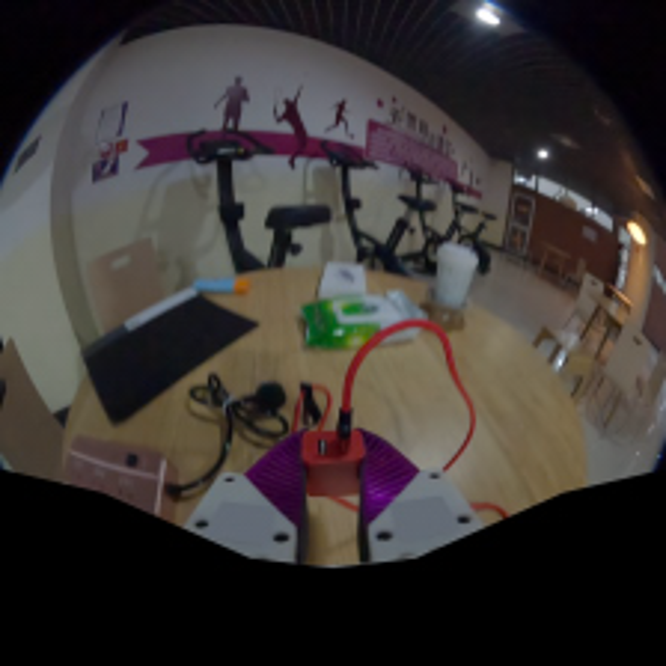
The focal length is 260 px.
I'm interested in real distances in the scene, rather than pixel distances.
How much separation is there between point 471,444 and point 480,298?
317.0 centimetres

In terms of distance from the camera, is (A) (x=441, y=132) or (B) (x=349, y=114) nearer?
(B) (x=349, y=114)

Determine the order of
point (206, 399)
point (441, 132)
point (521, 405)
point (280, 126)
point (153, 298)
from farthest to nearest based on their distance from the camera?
point (441, 132), point (280, 126), point (153, 298), point (521, 405), point (206, 399)

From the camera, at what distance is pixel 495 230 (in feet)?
18.656

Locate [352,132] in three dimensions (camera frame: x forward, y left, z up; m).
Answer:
(2.013, -0.189, 1.989)

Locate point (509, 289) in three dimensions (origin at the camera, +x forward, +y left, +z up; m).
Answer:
(3.358, -2.772, 0.663)

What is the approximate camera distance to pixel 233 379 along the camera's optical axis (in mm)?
343

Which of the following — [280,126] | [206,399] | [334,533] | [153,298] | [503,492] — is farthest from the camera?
[280,126]

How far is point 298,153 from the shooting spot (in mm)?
1806

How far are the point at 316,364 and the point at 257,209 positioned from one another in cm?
186.7

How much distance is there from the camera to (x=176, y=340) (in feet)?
1.291

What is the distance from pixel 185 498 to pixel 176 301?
434 mm

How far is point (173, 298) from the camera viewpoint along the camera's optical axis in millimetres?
501

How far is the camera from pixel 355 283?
23.51 inches

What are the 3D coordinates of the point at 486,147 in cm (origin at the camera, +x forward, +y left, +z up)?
(399.7, -354.8, 429.4)

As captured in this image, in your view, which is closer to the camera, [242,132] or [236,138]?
[242,132]

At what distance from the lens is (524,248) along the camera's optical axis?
5338mm

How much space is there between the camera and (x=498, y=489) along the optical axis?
205mm

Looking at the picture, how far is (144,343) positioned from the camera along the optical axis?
0.372m

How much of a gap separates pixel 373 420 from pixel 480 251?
4.256m

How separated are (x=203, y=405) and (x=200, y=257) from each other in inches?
68.38

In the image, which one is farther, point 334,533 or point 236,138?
point 236,138

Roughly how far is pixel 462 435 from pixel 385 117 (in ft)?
10.529
